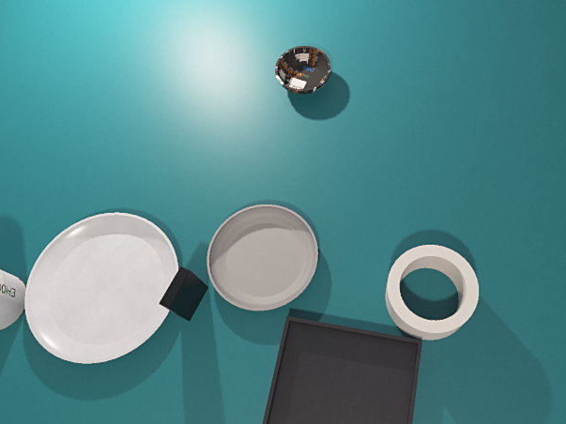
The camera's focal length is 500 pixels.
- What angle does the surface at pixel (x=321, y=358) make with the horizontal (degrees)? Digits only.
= 0
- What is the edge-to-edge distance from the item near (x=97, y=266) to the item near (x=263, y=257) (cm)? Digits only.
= 4
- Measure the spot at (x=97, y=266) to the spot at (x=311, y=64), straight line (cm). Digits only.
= 42
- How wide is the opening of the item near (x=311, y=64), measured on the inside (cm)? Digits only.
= 7
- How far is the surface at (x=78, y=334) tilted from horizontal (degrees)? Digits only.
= 0
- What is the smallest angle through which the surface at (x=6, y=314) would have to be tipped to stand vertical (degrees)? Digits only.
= 0
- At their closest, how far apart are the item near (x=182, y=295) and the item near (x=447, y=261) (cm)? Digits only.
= 22
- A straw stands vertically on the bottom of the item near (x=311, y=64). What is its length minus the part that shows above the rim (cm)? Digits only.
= 2
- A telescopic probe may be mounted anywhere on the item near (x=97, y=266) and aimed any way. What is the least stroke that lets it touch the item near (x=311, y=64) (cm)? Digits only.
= 26
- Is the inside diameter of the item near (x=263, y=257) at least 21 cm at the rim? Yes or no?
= No.
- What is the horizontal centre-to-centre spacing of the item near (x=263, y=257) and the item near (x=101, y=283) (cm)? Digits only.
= 20
